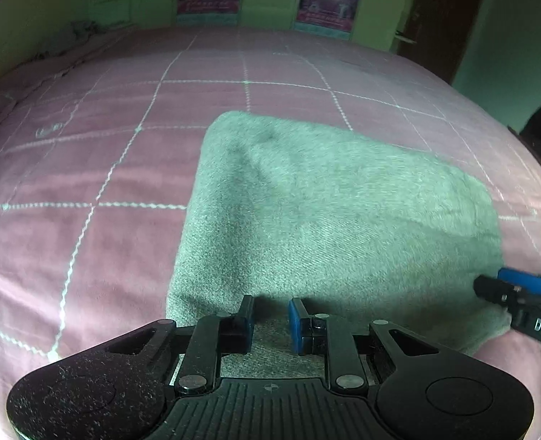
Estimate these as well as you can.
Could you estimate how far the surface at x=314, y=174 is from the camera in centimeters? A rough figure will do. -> 23 cm.
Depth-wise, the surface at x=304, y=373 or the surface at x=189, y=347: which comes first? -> The surface at x=189, y=347.
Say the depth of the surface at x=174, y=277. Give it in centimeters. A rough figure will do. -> 16 cm.
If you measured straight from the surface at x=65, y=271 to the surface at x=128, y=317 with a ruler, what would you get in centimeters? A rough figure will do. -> 7 cm.
